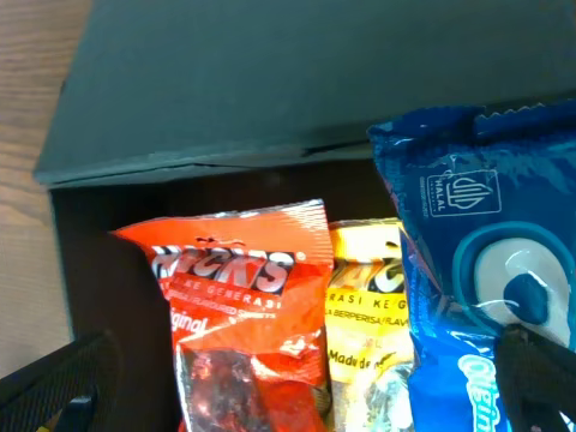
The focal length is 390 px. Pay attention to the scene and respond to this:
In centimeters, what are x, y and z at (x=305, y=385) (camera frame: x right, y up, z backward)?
(0.9, -8.3, -19.0)

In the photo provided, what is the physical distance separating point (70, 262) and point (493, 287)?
170mm

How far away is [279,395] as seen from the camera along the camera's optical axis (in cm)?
18.9

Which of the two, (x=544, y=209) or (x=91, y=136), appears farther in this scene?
(x=91, y=136)

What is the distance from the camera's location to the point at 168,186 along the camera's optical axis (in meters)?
0.24

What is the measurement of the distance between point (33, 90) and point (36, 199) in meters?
0.08

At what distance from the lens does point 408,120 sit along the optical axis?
0.346 feet

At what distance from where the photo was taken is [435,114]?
102mm

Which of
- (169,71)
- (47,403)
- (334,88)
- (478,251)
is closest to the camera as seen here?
(47,403)

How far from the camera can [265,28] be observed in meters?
0.14

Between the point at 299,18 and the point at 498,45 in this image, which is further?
the point at 299,18

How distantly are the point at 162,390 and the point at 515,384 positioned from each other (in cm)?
19.3

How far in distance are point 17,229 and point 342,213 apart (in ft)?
0.83

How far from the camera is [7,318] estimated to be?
0.32 metres

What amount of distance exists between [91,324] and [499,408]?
169 millimetres

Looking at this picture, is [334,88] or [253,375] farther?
[253,375]

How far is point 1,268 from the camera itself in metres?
0.31

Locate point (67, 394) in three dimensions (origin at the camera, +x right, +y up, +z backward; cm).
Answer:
(-4.4, -3.5, -7.9)

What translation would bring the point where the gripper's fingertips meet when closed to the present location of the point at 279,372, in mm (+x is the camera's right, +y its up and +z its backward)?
(-8, -42, -95)

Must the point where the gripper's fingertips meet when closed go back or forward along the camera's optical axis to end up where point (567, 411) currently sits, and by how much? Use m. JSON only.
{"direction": "back", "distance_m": 0.028}

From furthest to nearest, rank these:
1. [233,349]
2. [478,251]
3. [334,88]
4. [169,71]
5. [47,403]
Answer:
[233,349], [169,71], [334,88], [478,251], [47,403]

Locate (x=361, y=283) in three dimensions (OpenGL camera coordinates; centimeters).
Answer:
(2.9, -2.7, -15.3)

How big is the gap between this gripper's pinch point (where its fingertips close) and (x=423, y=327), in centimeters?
3.4

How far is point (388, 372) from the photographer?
0.488 feet

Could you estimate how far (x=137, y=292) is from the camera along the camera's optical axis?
0.689 feet

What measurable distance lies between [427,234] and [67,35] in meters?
0.27

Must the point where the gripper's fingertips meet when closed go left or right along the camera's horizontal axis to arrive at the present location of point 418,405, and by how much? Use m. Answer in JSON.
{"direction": "right", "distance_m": 0.035}
